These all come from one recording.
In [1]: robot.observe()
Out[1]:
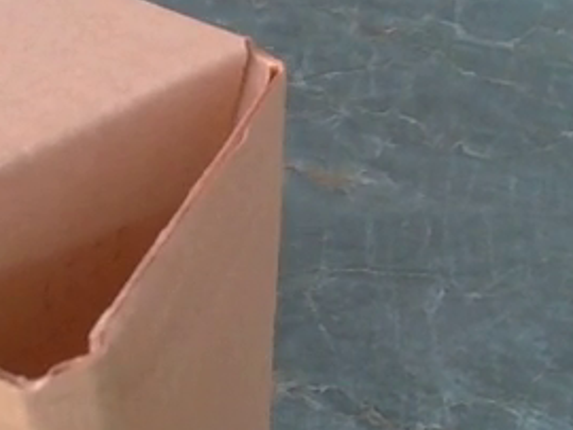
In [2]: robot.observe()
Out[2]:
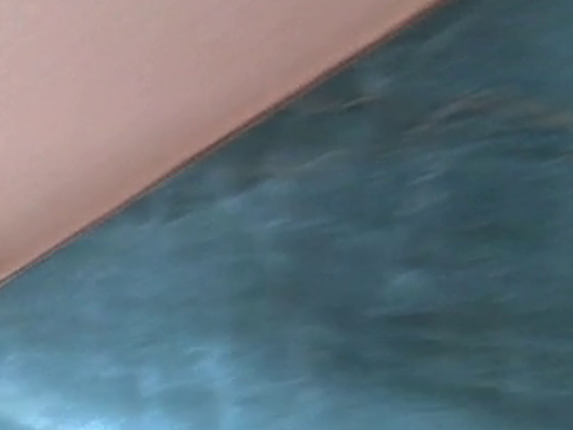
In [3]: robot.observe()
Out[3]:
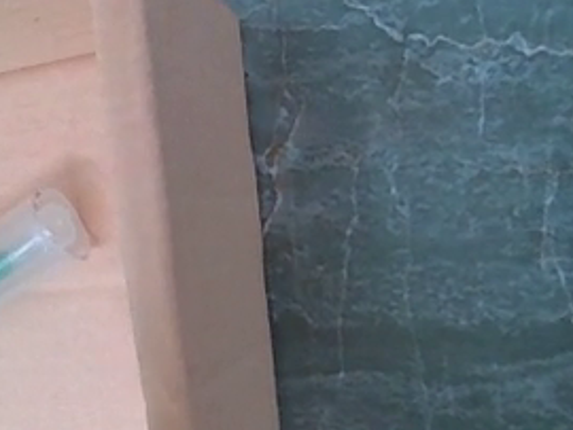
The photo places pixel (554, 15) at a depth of 4 in.
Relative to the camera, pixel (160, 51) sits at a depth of 4 in.
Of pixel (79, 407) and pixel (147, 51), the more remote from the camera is pixel (79, 407).
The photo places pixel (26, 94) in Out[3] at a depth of 5 in.
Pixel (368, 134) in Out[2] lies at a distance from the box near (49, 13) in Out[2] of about 2 in.
